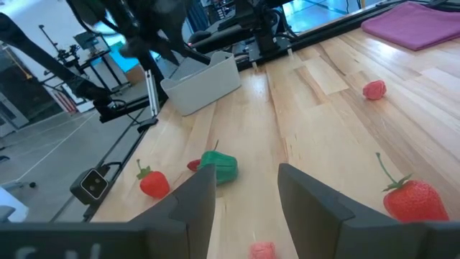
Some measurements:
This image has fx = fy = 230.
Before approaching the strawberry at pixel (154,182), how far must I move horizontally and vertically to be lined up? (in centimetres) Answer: left: 12.4 cm / down: 14.1 cm
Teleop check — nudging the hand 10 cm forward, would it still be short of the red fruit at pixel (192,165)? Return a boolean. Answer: true
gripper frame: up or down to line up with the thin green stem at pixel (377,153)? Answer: down
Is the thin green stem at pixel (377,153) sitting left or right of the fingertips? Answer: right
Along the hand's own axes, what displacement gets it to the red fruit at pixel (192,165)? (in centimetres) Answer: left: 7.0 cm / down: 13.0 cm / forward: 23.9 cm
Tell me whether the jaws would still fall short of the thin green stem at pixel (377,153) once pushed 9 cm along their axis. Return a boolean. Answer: true
